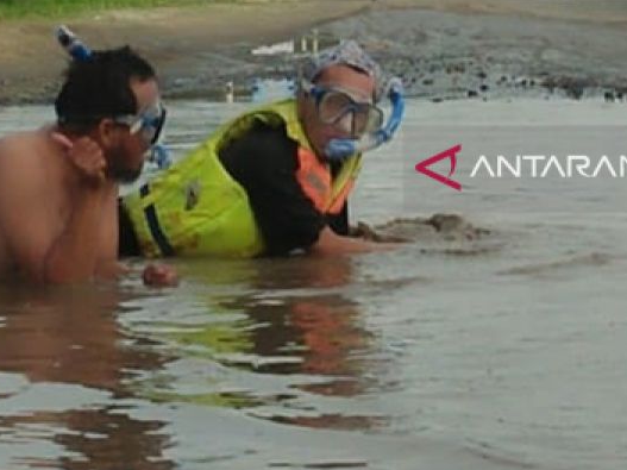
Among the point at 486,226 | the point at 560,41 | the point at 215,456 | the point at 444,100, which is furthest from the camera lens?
the point at 560,41

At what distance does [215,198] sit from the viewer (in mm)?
9407

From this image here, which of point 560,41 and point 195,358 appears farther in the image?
point 560,41

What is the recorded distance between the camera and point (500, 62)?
21732 millimetres

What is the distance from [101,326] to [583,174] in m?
5.51

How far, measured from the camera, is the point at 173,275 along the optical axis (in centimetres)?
883

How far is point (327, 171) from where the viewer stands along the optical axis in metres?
9.10

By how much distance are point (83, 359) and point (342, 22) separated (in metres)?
24.3

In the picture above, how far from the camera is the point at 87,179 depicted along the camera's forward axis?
8.00 meters

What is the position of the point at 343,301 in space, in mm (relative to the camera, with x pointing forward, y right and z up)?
(8532, 100, -224)

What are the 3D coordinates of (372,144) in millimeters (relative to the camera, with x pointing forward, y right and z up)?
(8876, 208, 317)

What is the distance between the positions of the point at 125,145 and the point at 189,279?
4.15 feet

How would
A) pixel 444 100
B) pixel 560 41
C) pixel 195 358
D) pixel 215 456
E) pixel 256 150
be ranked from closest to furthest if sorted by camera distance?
1. pixel 215 456
2. pixel 195 358
3. pixel 256 150
4. pixel 444 100
5. pixel 560 41

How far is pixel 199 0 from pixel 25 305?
37.5 metres

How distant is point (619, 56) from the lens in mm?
22426

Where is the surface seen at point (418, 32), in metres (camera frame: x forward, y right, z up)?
(26.95, 1.11, 2.15)

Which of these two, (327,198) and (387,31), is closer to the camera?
(327,198)

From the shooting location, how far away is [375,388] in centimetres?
667

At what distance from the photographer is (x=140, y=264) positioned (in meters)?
9.28

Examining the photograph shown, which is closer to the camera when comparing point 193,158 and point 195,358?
point 195,358

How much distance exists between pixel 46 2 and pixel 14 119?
63.8 ft

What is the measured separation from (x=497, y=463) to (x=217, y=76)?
16.7 meters

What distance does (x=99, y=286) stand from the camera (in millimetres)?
8669
